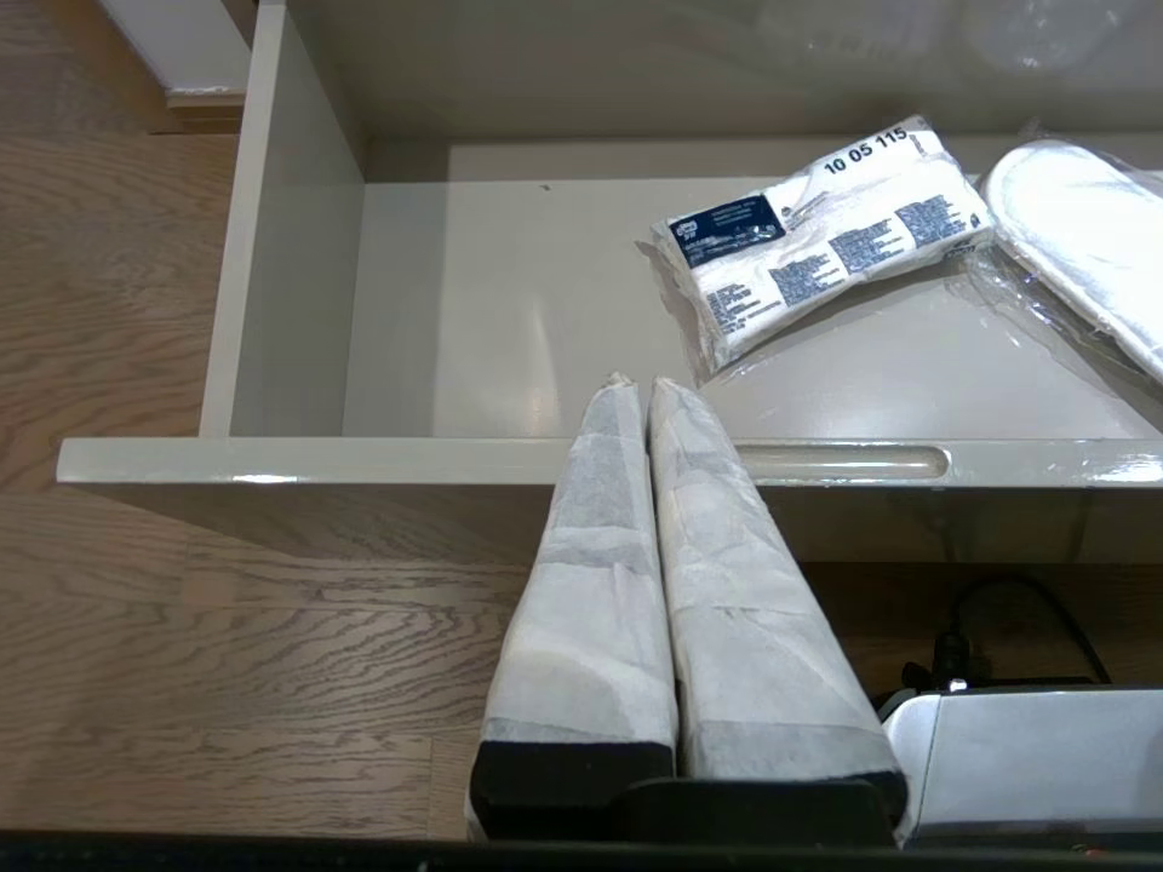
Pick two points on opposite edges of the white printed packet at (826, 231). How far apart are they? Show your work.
Physical span ≈ 19.5 cm
Edges: (687, 298), (960, 167)
Span in the image = √((960 − 687)² + (298 − 167)²) = 303 px
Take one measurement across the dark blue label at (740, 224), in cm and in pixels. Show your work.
Physical span ≈ 6.8 cm
Edges: (680, 246), (773, 213)
Span in the image = √((773 − 680)² + (246 − 213)²) = 99 px
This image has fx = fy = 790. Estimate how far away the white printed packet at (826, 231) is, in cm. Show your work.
Depth = focal length × physical span / span in the image = 790 × 19.5 / 303 = 50.8 cm
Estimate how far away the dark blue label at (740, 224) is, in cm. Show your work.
Depth = focal length × physical span / span in the image = 790 × 6.8 / 99 = 54.3 cm
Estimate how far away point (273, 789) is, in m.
0.841
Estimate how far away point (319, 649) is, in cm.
87.6
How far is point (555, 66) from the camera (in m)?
0.504
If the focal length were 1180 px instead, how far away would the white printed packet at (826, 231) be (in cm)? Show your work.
Depth = focal length × physical span / span in the image = 1180 × 19.5 / 303 = 75.9 cm
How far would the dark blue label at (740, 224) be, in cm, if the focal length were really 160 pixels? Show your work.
Depth = focal length × physical span / span in the image = 160 × 6.8 / 99 = 11.0 cm
